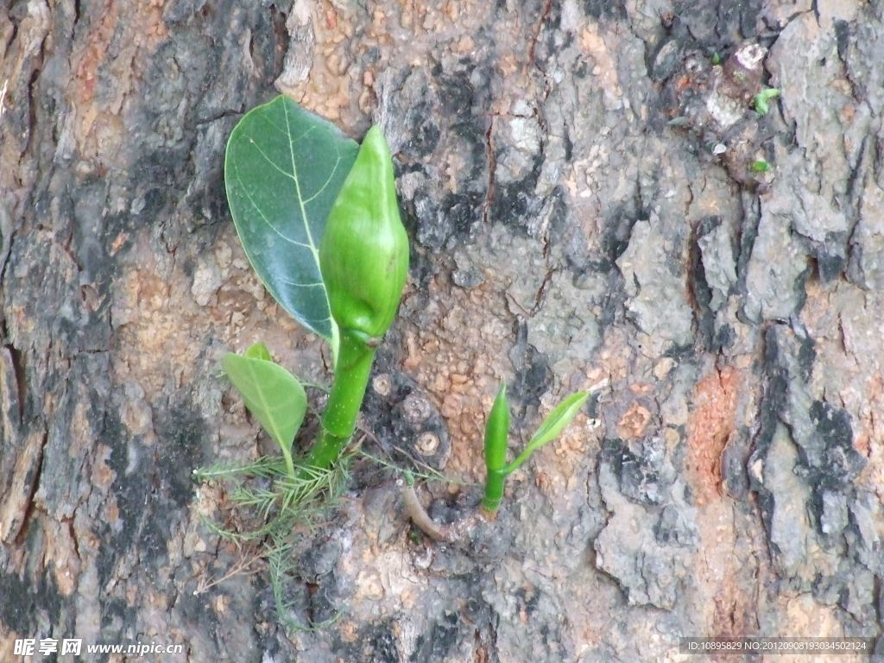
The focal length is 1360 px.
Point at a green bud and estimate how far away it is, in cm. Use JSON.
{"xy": [365, 245], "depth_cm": 40.3}
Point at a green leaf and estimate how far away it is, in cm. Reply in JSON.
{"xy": [287, 201], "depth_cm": 47.2}
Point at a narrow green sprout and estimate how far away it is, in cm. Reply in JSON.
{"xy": [495, 451], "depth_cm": 43.8}
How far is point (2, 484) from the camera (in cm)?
50.7
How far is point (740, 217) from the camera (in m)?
0.47
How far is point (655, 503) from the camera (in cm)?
46.7
